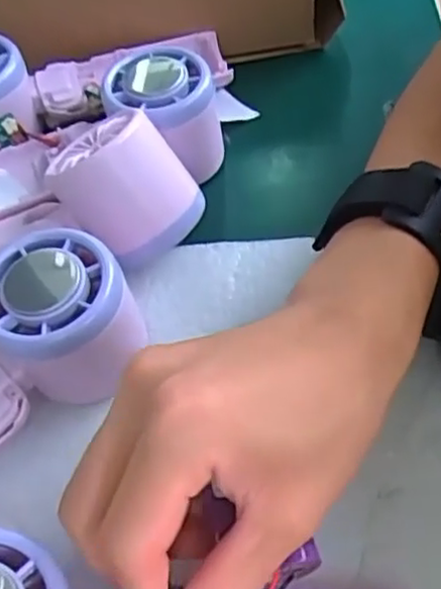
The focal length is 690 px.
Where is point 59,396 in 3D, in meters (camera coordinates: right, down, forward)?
(-0.068, 0.043, 0.296)

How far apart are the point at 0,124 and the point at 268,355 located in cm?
23.3

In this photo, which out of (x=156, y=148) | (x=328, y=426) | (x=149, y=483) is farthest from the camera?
(x=156, y=148)

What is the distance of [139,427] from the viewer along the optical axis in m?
0.19

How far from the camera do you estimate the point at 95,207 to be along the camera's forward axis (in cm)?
32.2

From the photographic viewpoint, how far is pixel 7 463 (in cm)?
28.6

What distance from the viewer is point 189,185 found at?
333 millimetres

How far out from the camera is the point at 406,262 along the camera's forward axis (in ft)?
0.82

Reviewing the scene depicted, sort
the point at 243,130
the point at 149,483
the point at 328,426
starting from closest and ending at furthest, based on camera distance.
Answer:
the point at 149,483
the point at 328,426
the point at 243,130

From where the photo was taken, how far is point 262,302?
318 millimetres

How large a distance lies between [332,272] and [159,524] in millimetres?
114

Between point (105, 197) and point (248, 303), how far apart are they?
0.08 metres

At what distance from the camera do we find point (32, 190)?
37.1 cm

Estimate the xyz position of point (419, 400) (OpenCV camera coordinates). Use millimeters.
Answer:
(83, 44, 279)

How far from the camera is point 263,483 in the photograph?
0.640ft

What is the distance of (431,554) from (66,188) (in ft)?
0.71

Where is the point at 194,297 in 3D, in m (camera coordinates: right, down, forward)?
(-0.012, 0.002, 0.324)

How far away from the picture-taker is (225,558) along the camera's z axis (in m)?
0.20

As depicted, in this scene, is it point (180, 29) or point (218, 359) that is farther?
point (180, 29)

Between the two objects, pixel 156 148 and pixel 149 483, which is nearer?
pixel 149 483

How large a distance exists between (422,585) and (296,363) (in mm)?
105

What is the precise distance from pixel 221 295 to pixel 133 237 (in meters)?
0.05
